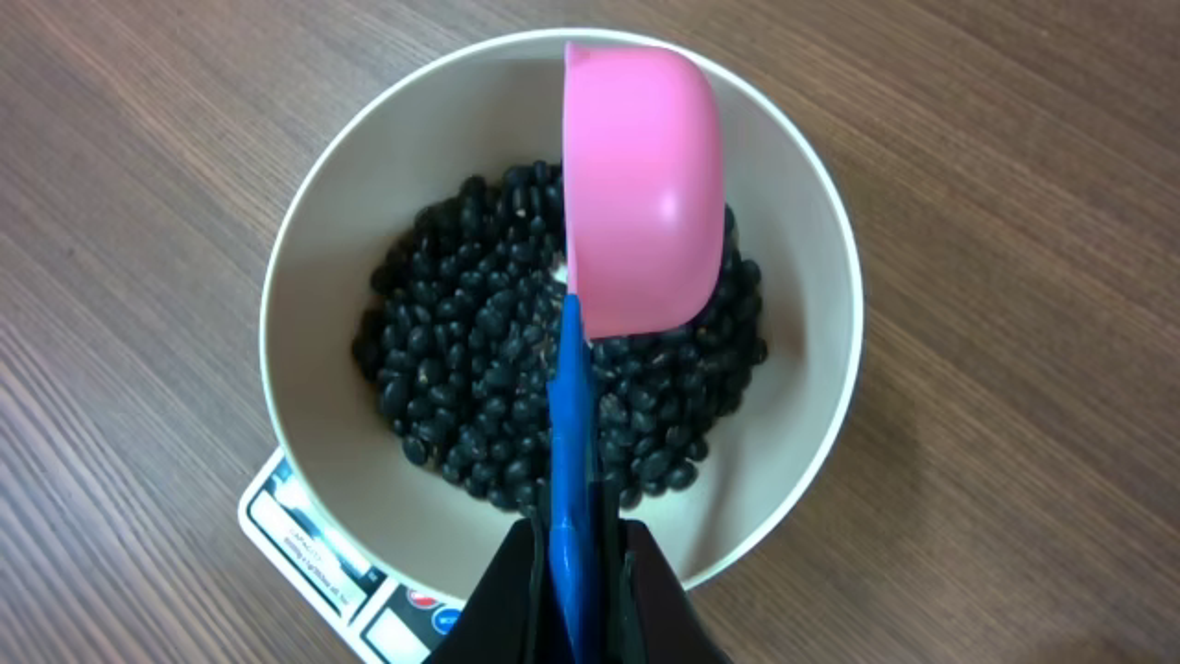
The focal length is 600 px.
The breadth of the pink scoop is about 34 millimetres.
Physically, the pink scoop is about 65 millimetres in length.
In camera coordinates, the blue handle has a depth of 95 millimetres.
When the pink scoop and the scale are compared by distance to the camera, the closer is the pink scoop.
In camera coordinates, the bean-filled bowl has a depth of 208 millimetres.
